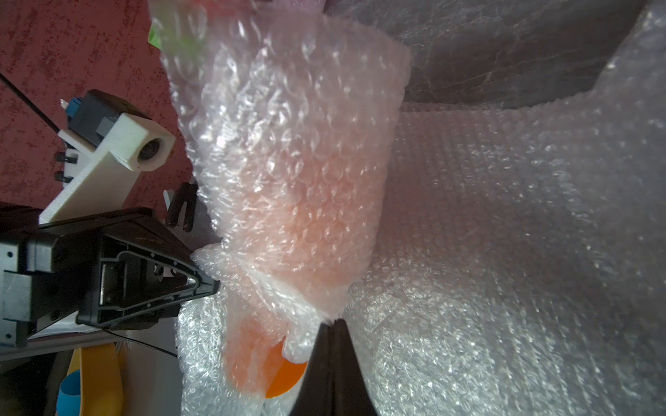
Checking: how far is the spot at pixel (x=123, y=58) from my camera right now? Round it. approximately 0.52m
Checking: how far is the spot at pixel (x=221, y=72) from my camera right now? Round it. approximately 0.06m
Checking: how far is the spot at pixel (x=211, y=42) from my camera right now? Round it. approximately 0.06m
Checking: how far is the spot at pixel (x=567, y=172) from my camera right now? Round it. approximately 0.17m
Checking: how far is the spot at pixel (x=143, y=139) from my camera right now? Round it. approximately 0.16m
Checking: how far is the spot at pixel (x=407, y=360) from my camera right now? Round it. approximately 0.20m
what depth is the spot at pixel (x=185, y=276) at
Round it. approximately 0.19m
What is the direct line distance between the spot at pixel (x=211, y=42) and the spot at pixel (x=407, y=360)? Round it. approximately 0.24m
